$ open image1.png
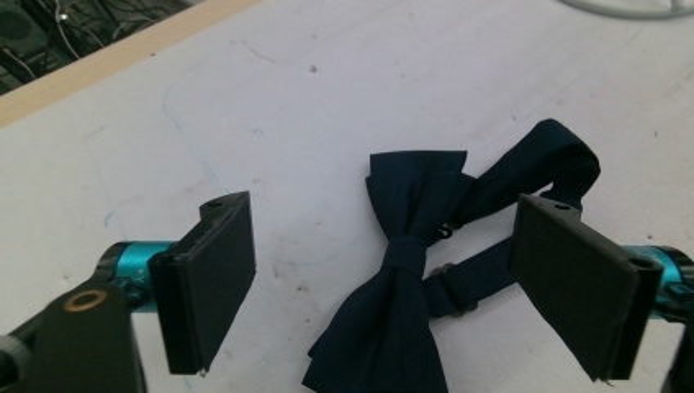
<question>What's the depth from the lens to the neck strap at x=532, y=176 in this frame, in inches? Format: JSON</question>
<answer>{"value_in": 6.0}</answer>
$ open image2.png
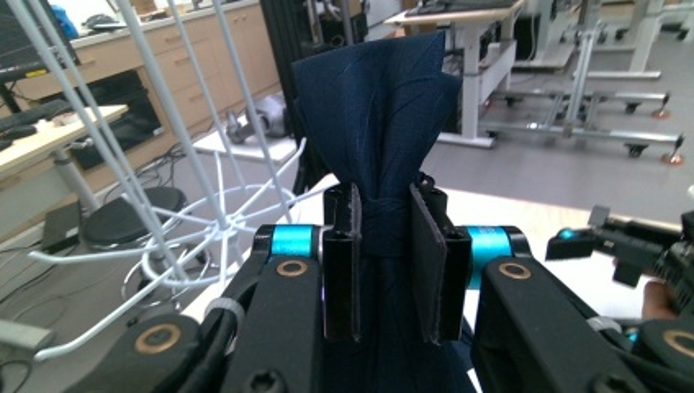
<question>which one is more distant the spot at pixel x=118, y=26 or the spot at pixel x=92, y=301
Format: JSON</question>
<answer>{"value": "spot at pixel x=118, y=26"}</answer>
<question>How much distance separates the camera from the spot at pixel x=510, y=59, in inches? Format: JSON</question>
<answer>{"value_in": 92.3}</answer>
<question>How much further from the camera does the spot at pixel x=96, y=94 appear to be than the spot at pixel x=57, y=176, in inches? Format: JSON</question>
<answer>{"value_in": 24.0}</answer>
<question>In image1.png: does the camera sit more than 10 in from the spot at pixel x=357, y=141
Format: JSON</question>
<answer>{"value": false}</answer>
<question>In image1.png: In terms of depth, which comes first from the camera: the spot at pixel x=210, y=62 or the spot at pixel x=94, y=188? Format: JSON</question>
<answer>{"value": "spot at pixel x=94, y=188"}</answer>
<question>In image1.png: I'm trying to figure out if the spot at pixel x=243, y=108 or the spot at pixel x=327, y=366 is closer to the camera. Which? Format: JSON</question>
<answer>{"value": "spot at pixel x=327, y=366"}</answer>
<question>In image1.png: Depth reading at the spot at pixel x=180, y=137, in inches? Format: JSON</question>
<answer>{"value_in": 8.6}</answer>
